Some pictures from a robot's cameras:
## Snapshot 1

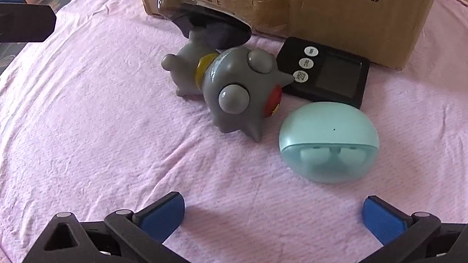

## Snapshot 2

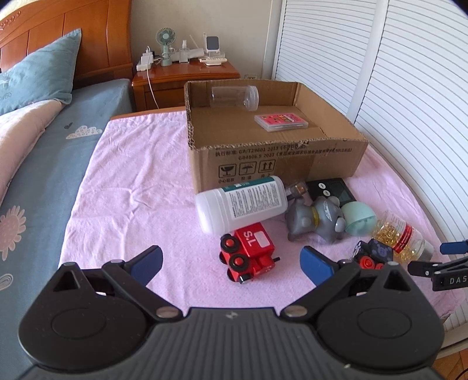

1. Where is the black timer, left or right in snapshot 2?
right
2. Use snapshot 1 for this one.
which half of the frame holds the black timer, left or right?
right
